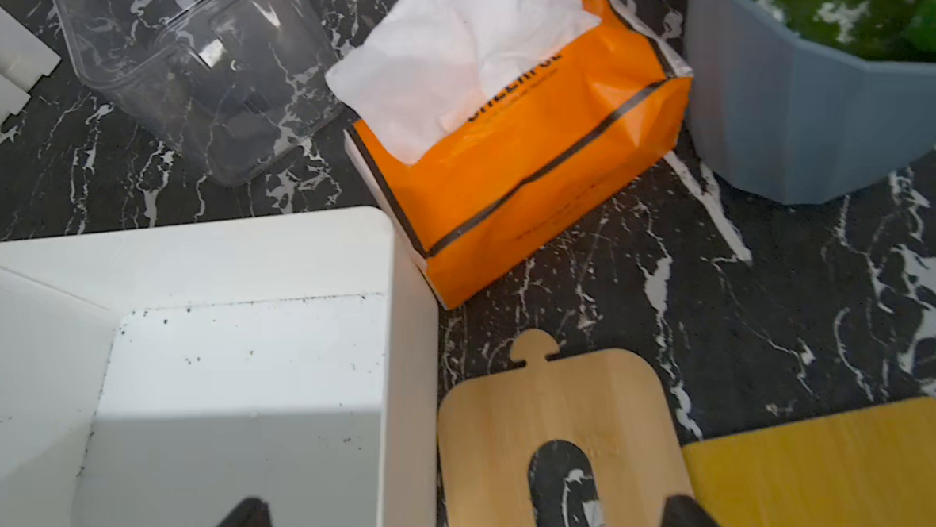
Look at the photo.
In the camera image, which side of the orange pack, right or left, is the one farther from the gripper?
right
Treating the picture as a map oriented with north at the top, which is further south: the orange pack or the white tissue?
the orange pack
